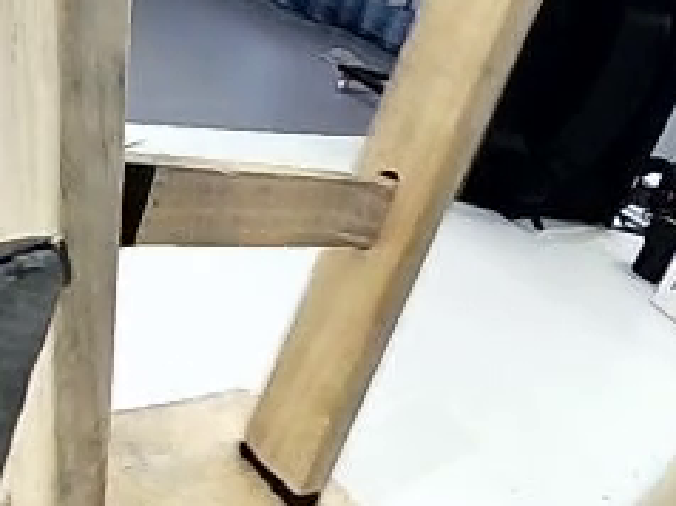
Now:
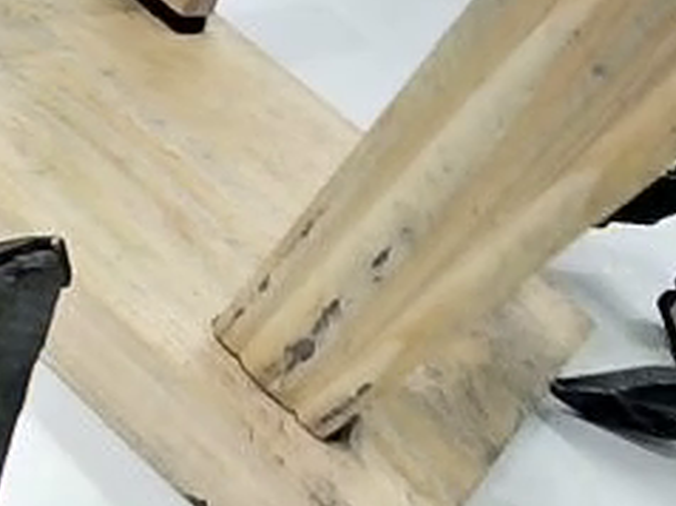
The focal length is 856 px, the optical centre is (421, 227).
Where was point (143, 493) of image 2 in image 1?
out of view
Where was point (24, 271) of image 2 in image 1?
on the gripper
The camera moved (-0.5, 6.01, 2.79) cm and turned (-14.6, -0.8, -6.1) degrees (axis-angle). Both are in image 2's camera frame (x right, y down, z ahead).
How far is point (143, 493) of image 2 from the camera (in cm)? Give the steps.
Same point in image 1: out of view, so can't triangulate
Estimated depth ≈ 18.7 cm
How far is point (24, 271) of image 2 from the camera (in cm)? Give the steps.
Same point in image 1: it moves with the camera, so can't triangulate
Estimated depth ≈ 9.1 cm
